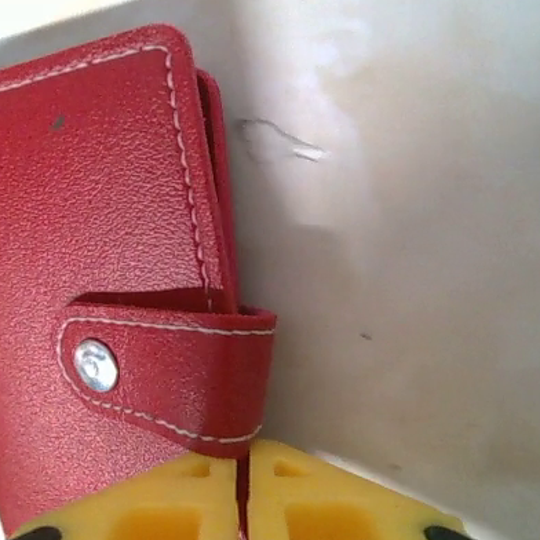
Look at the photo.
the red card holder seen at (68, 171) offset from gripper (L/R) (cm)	left: 2.9
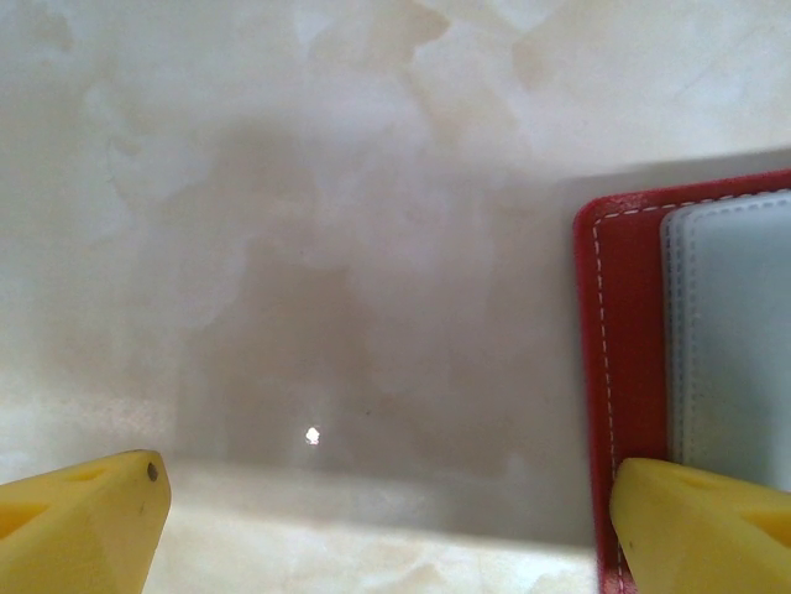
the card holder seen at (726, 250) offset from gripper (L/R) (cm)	right: 5.3
